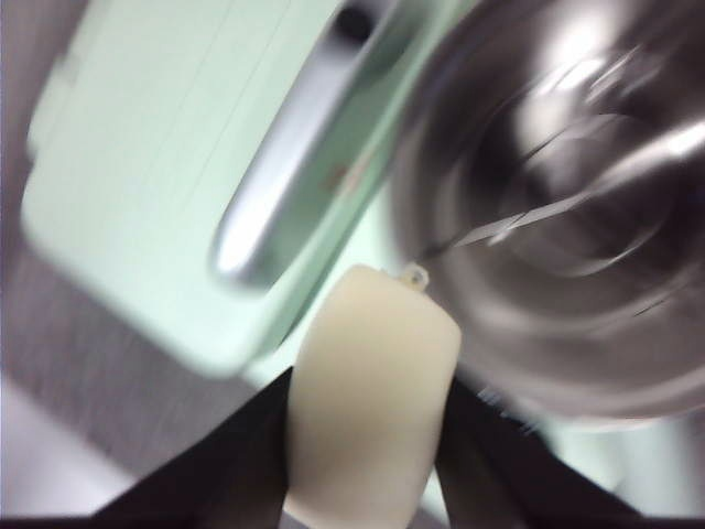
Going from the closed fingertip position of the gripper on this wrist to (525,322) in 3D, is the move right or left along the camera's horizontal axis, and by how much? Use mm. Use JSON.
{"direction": "right", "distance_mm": 70}

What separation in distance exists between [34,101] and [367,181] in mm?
282

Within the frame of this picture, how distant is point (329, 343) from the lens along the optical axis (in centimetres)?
10.0

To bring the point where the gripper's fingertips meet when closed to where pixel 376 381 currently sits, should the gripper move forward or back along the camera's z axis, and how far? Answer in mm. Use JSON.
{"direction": "back", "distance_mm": 28}

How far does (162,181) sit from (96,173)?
39 mm

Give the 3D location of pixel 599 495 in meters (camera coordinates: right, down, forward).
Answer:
(0.033, 0.033, 0.070)

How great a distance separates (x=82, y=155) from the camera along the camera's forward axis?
261 mm

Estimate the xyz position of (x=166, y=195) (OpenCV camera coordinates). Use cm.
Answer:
(-9.8, -3.4, 25.0)

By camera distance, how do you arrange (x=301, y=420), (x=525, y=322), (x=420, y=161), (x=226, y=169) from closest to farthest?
(x=301, y=420)
(x=420, y=161)
(x=525, y=322)
(x=226, y=169)

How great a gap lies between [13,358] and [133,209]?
0.22m

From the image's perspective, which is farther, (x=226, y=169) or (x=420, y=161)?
(x=226, y=169)

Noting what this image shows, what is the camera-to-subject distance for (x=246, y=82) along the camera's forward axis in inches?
9.15

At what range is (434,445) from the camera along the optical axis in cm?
9.8

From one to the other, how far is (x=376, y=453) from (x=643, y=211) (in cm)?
18.8

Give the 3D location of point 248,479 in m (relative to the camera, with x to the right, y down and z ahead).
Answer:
(-0.019, 0.036, 0.083)

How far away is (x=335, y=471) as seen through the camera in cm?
9.5

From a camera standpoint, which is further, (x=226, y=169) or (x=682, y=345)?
(x=226, y=169)

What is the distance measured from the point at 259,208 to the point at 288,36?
8.2 centimetres

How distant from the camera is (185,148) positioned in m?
0.24

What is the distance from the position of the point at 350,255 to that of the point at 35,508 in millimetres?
335

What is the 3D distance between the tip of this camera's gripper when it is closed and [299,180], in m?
0.10

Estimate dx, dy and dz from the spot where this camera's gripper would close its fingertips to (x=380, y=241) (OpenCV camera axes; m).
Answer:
(0.009, -0.041, 0.140)

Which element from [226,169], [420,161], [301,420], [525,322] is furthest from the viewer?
[226,169]

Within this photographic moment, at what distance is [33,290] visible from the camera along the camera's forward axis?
1.234 ft

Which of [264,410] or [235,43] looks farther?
[235,43]

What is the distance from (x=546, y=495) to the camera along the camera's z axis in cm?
7.0

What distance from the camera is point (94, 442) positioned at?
1.215 ft
